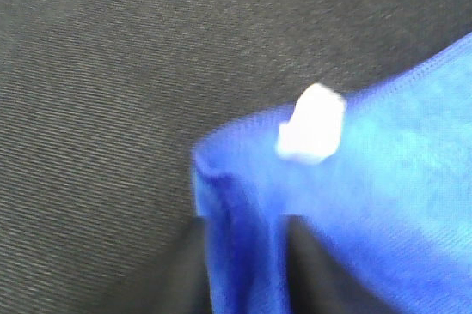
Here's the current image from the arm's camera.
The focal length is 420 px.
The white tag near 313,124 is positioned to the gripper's right.
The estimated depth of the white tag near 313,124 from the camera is 17.1 centimeters.
